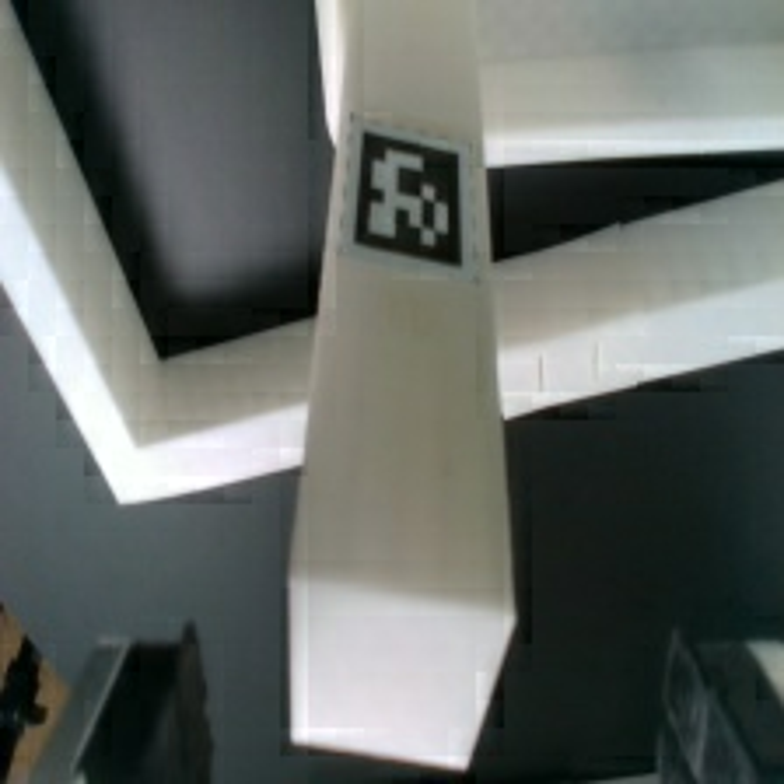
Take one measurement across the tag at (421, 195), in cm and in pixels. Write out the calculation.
Actual size: about 2.4 cm
Edges: (349, 191), (472, 198)
Size in pixels = sqrt((472 - 349)^2 + (198 - 191)^2) = 123 px
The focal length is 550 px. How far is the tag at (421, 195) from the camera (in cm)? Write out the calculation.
Distance = focal length * actual size / size in pixels = 550 * 2.4 / 123 = 10.7 cm
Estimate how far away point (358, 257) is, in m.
0.098
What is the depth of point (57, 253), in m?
0.200
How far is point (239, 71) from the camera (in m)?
0.198
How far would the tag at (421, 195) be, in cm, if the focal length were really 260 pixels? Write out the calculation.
Distance = focal length * actual size / size in pixels = 260 * 2.4 / 123 = 5.1 cm
